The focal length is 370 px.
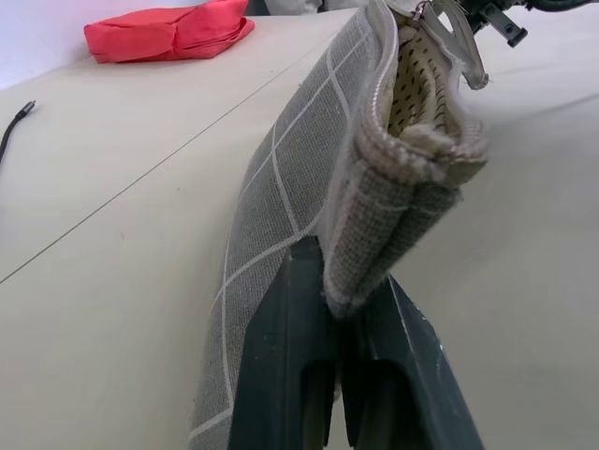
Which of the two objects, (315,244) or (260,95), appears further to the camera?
(260,95)

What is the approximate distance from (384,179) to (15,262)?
0.257 m

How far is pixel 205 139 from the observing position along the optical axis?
329 millimetres

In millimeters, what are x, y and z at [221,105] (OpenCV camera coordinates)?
(-81, -128, 390)

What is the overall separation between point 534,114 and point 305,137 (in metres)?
0.241

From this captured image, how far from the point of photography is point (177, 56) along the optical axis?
0.556 meters

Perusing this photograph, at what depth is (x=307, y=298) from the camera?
6.5cm

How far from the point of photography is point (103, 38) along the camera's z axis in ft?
1.732

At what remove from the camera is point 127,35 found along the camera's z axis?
518 mm

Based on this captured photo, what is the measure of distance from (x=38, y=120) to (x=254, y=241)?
17.53 inches

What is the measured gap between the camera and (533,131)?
25.9cm

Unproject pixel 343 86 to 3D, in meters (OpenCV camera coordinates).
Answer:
(0.014, -0.043, 0.114)

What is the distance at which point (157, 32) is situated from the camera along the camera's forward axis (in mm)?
514

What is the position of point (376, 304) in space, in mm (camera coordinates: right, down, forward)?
(14, 14, 65)

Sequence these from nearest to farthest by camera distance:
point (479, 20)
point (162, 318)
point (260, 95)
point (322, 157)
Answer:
point (322, 157) < point (162, 318) < point (479, 20) < point (260, 95)

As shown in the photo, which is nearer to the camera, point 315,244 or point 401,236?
point 401,236

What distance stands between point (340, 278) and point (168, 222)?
0.656 ft

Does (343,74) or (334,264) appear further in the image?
(343,74)

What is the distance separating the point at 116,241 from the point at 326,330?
0.210m

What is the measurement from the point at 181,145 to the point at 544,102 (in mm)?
303

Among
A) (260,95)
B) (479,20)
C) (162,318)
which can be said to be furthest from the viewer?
(260,95)

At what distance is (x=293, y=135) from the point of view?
13.1 cm

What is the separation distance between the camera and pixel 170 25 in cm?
51.1
